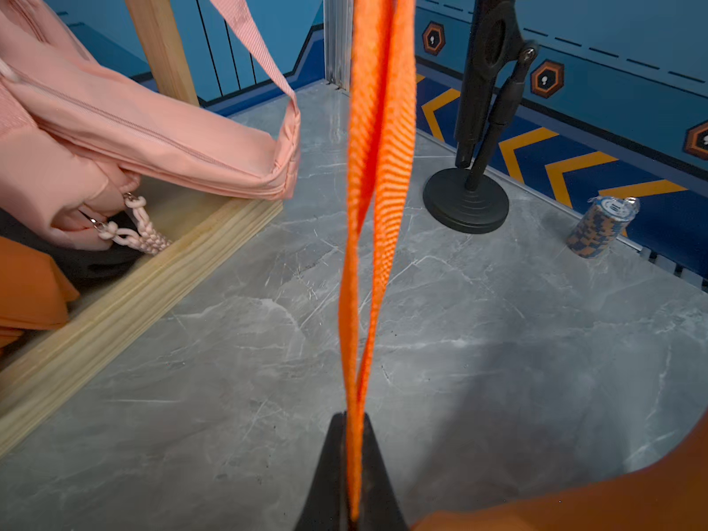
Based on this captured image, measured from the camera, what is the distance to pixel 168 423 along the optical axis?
0.798ft

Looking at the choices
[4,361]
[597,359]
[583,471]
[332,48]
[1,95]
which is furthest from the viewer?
[332,48]

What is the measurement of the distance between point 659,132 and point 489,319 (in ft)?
1.078

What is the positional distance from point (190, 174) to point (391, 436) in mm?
256

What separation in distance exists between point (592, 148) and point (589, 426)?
36.7 cm

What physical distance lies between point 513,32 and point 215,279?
0.371 meters

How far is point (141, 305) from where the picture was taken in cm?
26.7

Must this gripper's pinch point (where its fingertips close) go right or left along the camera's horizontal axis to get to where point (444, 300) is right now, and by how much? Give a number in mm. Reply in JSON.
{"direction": "right", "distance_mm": 100}

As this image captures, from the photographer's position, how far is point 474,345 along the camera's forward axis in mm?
298

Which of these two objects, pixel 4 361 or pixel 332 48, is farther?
pixel 332 48

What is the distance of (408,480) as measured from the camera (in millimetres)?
231

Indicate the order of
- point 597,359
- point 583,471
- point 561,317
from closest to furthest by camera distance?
point 583,471 < point 597,359 < point 561,317

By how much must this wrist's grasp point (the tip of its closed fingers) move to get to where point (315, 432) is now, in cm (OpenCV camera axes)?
(-3.1, 7.9, 15.0)

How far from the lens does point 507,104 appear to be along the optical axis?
0.309 m

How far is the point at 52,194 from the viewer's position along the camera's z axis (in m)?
0.191

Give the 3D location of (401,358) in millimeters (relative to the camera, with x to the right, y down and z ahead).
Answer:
(45, 83, 287)

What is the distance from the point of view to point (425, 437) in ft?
0.815

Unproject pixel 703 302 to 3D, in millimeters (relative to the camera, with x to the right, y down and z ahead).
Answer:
(403, 40, 345)

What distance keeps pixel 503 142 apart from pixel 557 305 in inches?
12.02

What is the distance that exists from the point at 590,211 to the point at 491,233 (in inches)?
4.24

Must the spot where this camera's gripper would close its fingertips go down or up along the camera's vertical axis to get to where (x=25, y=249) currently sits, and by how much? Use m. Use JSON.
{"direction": "up", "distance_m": 0.057}

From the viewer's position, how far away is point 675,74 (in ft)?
1.125

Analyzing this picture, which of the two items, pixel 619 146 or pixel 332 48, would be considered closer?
pixel 619 146

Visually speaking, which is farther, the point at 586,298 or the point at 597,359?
the point at 586,298

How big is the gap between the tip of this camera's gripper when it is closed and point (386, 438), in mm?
174

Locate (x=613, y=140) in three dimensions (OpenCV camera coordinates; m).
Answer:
(0.360, -0.163, 0.412)

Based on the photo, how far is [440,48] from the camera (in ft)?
1.659
